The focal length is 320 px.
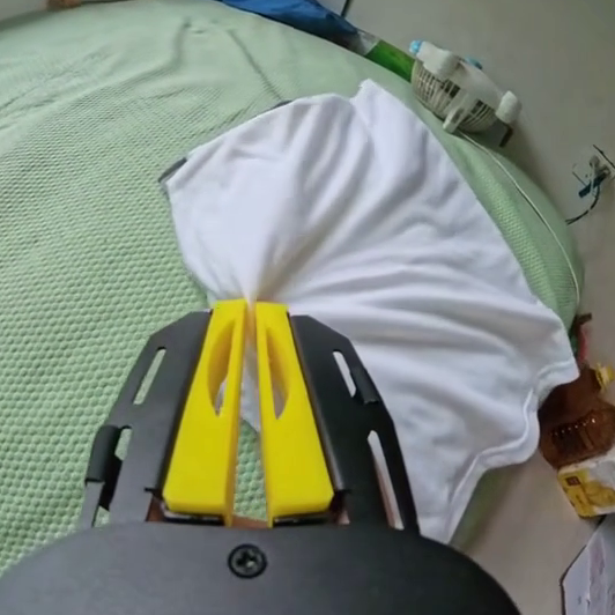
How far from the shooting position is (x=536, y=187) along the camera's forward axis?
2.148 ft

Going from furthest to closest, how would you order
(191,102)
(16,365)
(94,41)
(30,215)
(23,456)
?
(94,41) → (191,102) → (30,215) → (16,365) → (23,456)

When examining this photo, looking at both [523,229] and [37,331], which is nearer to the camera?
[37,331]

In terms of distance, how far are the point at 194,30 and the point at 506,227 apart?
2.656 feet

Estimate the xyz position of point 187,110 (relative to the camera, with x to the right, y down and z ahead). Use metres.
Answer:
(-0.157, -0.274, 0.376)

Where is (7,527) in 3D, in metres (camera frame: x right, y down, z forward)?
(-0.198, 0.153, 0.123)

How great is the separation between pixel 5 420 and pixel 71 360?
0.232 feet

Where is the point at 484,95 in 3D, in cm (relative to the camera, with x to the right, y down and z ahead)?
(39.3, -44.4, 55.3)

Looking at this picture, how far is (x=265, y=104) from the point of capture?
0.42 m

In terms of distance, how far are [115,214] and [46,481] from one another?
9.29 inches

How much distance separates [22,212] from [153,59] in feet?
1.42

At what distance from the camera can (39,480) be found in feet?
0.49

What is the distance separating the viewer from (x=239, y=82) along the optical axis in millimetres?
456

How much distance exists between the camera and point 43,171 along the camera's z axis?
0.851ft

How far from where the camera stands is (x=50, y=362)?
0.615ft

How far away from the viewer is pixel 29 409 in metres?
0.17

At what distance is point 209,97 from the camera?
412 mm

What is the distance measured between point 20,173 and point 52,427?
0.934ft

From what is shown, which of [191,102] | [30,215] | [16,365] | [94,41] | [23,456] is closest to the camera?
[23,456]

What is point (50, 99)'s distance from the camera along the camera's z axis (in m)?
0.33

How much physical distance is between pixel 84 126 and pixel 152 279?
26.5cm

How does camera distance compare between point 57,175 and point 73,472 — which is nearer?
point 73,472

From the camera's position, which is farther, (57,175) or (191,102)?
(191,102)
